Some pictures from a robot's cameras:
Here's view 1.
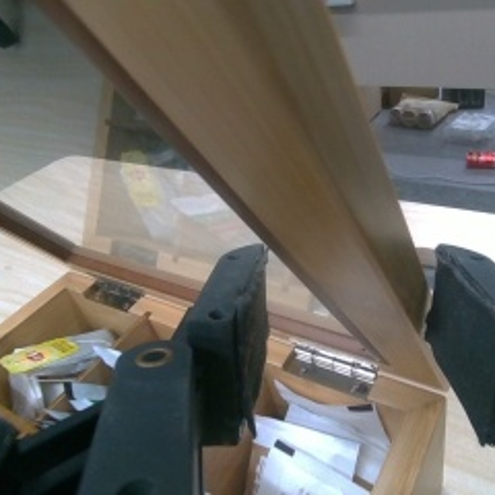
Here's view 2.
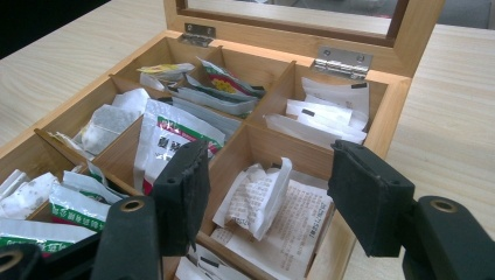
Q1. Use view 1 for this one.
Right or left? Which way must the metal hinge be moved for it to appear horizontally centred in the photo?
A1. left

